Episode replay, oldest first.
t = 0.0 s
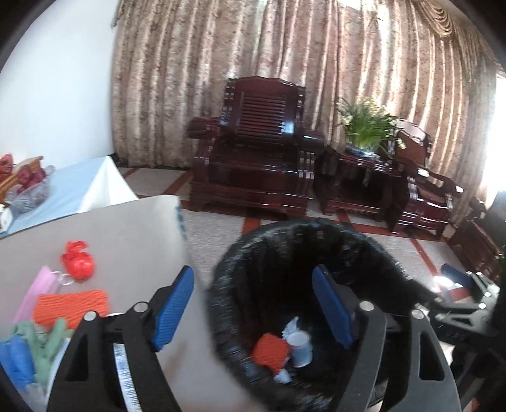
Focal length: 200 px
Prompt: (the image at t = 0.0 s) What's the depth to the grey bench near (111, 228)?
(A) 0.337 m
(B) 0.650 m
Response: A

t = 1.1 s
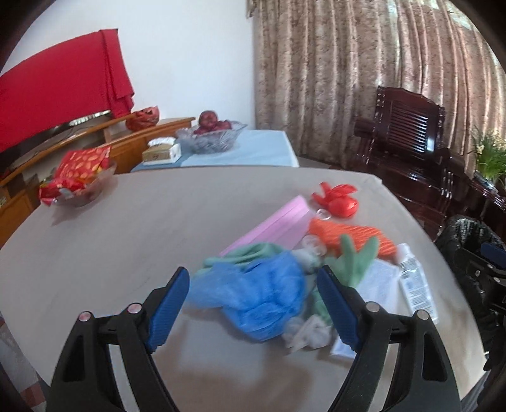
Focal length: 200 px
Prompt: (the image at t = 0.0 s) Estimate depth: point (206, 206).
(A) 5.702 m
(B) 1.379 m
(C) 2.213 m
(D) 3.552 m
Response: B

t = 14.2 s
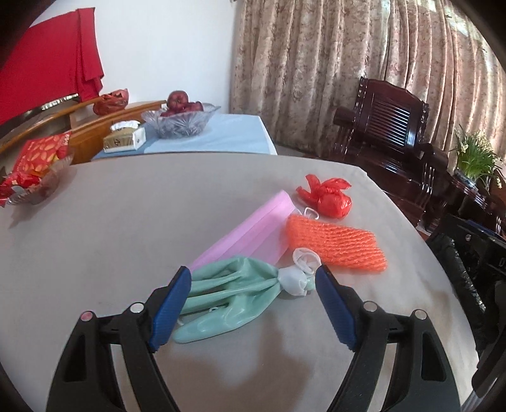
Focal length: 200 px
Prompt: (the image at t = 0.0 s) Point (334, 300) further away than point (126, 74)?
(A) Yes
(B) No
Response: B

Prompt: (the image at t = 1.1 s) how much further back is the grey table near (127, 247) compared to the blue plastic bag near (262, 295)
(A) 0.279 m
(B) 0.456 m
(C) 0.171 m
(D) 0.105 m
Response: D

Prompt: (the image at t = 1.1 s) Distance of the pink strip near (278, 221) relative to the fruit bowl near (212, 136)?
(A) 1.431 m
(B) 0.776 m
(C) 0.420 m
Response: C

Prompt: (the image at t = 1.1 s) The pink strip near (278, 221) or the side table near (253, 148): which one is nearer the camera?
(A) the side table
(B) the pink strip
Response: B

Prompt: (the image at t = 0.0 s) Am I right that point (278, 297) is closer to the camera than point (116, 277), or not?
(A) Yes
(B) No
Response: B

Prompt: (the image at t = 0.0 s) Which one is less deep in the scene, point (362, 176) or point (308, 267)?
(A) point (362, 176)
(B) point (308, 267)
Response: B

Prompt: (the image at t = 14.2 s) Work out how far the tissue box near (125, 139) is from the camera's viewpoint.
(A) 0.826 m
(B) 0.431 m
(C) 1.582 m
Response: B

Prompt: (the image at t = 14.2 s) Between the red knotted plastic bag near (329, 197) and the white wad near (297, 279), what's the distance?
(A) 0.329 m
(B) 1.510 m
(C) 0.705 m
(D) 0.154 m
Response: D

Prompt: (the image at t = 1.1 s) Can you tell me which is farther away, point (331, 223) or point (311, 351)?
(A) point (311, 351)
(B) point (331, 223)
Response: B

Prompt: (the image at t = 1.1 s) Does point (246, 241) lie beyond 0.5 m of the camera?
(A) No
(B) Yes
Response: A

